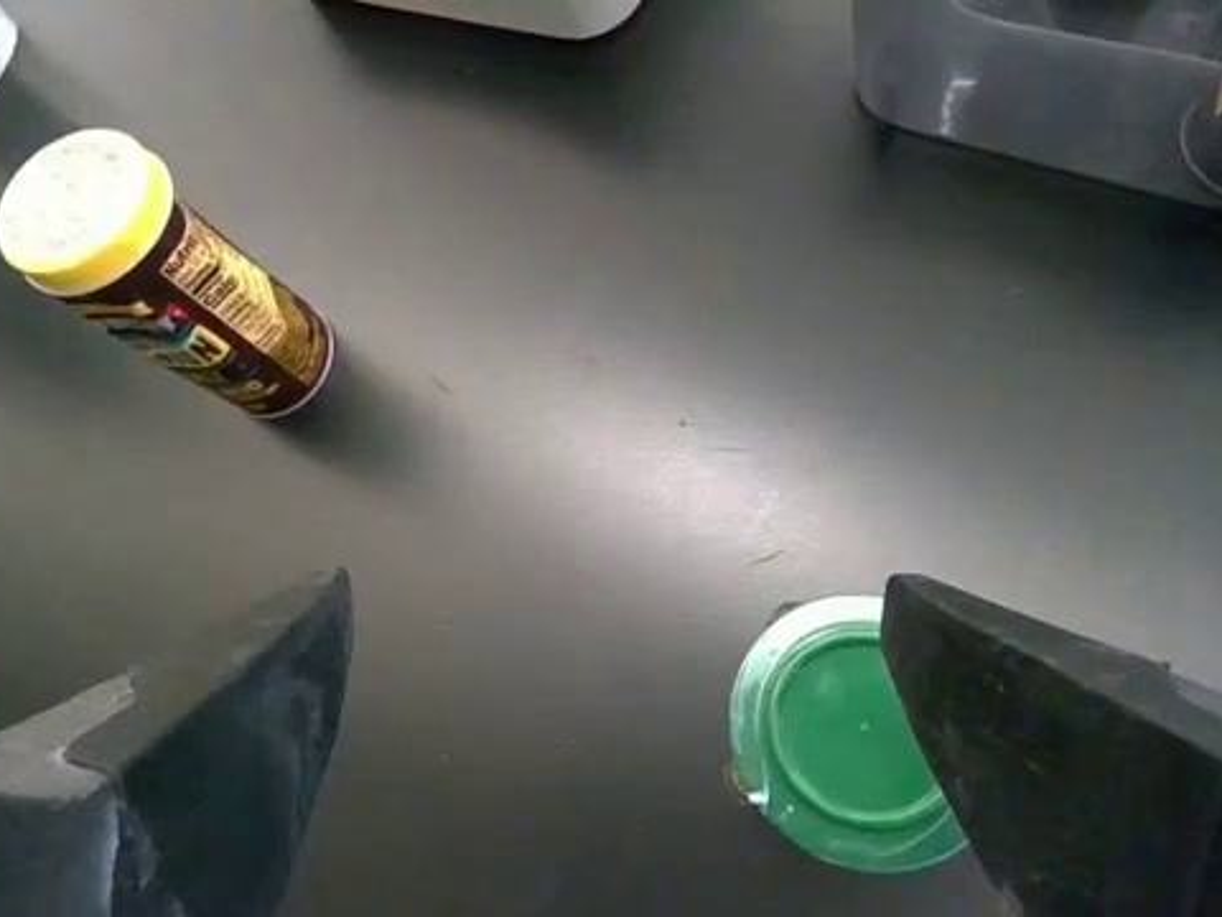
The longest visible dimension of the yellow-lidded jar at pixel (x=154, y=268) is 119 mm.
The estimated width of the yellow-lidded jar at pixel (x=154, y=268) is 46 mm.
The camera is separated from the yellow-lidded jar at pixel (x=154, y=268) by 238 mm.
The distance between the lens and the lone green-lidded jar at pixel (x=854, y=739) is 136 mm.
